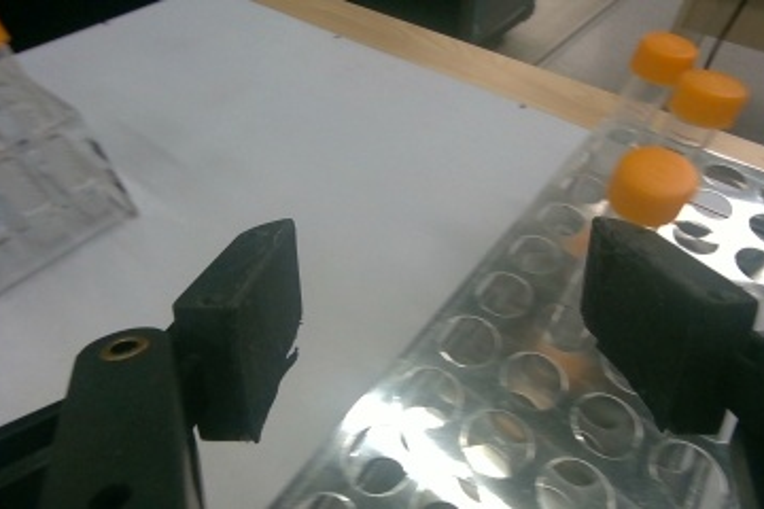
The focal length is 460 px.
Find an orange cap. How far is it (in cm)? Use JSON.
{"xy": [654, 181], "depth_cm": 11.6}
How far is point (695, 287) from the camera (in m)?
0.068
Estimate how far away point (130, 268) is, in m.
0.260
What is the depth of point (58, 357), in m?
0.224
